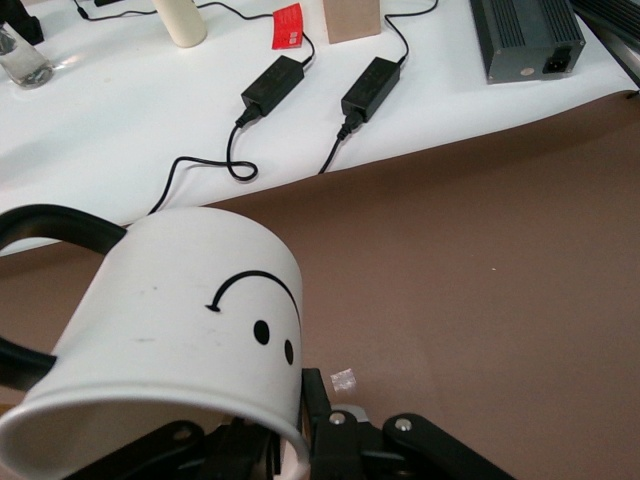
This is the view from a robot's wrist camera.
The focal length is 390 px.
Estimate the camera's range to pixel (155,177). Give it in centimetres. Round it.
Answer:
60 cm.
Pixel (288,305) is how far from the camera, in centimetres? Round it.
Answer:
15 cm.
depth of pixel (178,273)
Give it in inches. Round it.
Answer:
5 in.
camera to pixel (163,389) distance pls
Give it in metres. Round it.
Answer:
0.10 m.
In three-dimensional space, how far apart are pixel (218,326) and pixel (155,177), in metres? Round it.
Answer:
0.55 m.
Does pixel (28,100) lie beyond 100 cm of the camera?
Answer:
No.
